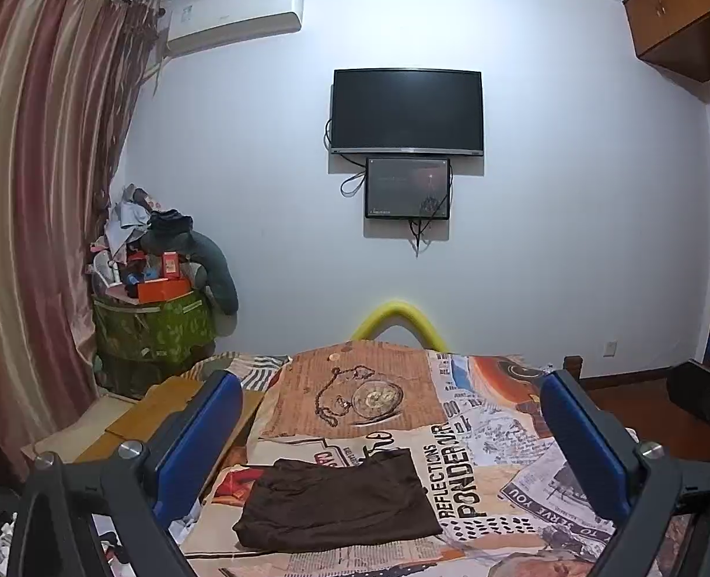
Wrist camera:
Question: So how far away from us is the surface at (262,217) in this picture? Answer in feet.
Answer: 5.9 feet

Question: Point to the dark brown garment, then give the depth in feet. Not visible? Then just say 'skip'.
Answer: (340,503), 1.5 feet

Question: Work out how far the yellow foam arch at (396,319) is from the camera's viewpoint. Answer in feet. Not visible? Then just say 'skip'.
Answer: 5.9 feet

